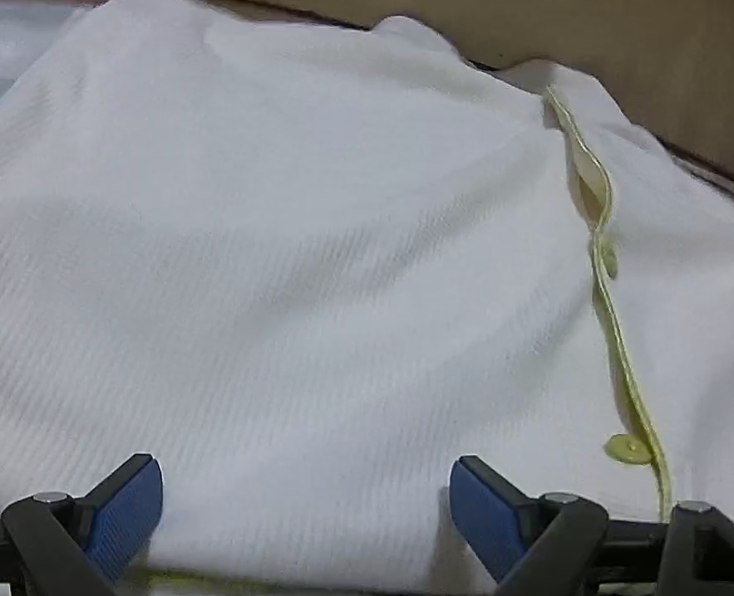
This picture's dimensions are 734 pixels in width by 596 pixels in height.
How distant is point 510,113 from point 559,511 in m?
0.293

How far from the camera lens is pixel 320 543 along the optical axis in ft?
0.526

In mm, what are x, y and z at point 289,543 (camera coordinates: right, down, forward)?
(-20, 66, 158)

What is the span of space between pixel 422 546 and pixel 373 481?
24 mm

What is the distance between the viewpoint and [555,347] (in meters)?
0.231

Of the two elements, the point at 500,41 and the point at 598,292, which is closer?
the point at 598,292

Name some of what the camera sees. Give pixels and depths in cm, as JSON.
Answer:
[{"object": "yellow button strip", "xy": [617, 309], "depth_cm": 25.2}]

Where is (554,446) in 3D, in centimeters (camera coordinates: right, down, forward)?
(6.6, 5.0, 20.4)

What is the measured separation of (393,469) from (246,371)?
0.055 meters

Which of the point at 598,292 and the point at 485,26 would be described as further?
the point at 485,26

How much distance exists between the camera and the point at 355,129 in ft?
0.945

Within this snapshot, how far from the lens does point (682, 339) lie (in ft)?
0.861

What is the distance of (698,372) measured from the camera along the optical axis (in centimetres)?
25.2

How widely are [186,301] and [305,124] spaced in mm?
121

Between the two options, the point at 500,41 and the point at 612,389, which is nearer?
the point at 612,389

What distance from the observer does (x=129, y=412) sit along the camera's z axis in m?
0.169

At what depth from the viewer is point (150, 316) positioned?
0.623 ft

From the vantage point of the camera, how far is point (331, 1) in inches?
16.98
